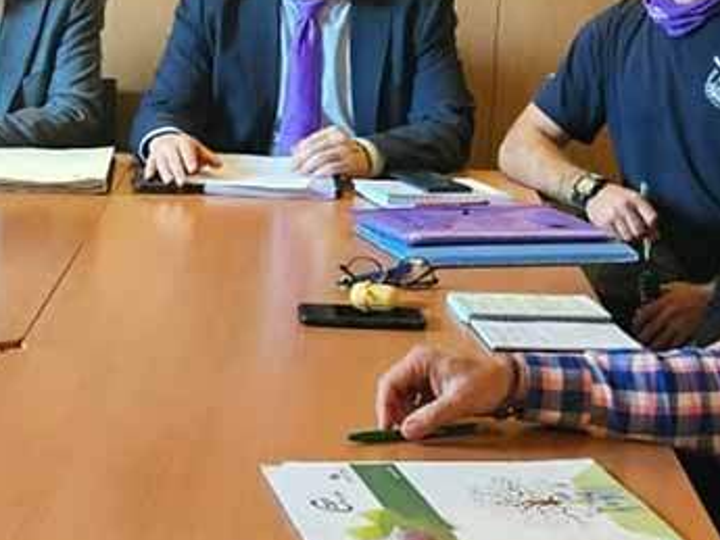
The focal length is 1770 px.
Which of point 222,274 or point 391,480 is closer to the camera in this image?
point 391,480

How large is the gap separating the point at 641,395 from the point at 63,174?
1532 millimetres

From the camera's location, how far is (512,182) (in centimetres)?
337

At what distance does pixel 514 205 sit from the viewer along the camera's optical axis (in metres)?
2.86

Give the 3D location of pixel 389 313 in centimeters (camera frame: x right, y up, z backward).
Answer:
(3, -5, -209)

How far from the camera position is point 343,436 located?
1.61 metres

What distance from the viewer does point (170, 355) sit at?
1863mm

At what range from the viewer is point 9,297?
211 centimetres

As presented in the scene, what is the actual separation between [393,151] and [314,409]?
166 centimetres

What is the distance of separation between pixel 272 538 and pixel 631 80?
6.84 ft

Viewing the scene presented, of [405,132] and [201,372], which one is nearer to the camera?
[201,372]

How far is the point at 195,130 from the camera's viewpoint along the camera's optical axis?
12.1 feet

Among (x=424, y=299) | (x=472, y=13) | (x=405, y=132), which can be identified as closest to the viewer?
(x=424, y=299)

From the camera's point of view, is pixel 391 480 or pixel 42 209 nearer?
pixel 391 480

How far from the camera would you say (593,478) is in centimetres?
153

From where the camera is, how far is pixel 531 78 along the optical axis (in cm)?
437

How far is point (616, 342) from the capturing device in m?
2.02

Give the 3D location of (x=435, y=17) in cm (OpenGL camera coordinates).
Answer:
(15, 51, -368)

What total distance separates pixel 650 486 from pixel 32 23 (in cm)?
243

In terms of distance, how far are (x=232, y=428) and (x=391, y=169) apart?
1746 millimetres

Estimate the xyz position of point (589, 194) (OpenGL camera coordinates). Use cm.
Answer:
(37, 12, -302)

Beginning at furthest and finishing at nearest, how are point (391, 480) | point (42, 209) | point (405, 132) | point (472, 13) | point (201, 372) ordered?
point (472, 13) → point (405, 132) → point (42, 209) → point (201, 372) → point (391, 480)

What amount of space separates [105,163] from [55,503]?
1826 millimetres
